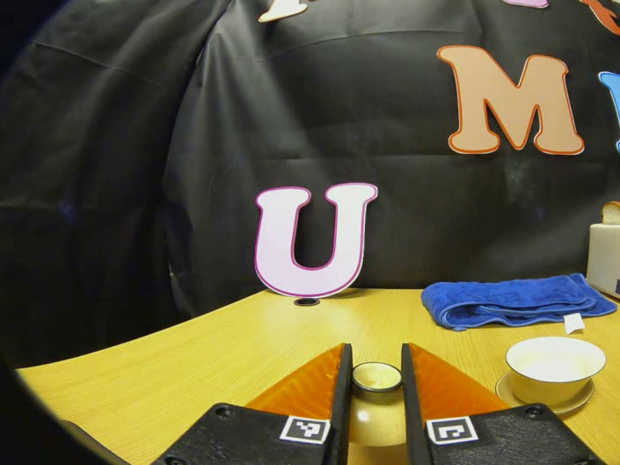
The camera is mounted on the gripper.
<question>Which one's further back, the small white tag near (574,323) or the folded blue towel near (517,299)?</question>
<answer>folded blue towel</answer>
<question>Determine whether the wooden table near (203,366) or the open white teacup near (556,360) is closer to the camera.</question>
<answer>open white teacup</answer>
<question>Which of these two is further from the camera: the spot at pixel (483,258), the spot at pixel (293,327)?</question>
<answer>spot at pixel (483,258)</answer>
